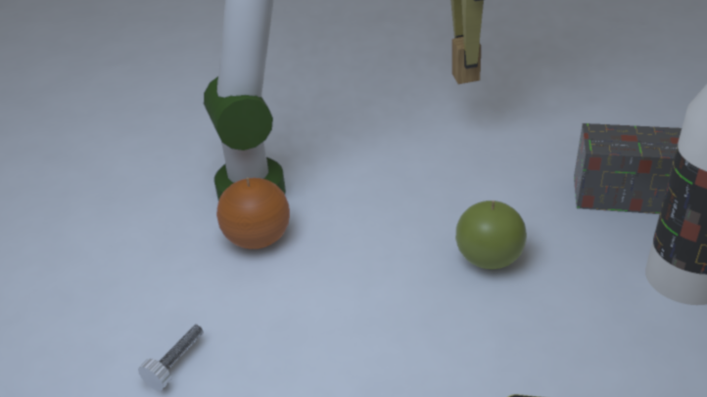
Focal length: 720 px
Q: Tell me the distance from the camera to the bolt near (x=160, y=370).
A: Approximately 62.8 cm
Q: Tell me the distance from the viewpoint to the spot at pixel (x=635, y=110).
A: Approximately 98.0 cm
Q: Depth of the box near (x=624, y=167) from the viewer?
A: Approximately 77.3 cm
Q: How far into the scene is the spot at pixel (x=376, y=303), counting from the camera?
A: Approximately 71.4 cm
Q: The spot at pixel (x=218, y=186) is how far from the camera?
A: Approximately 83.1 cm
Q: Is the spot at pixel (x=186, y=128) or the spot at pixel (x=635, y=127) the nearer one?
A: The spot at pixel (x=635, y=127)
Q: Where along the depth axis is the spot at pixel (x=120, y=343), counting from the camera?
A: Approximately 68.9 cm
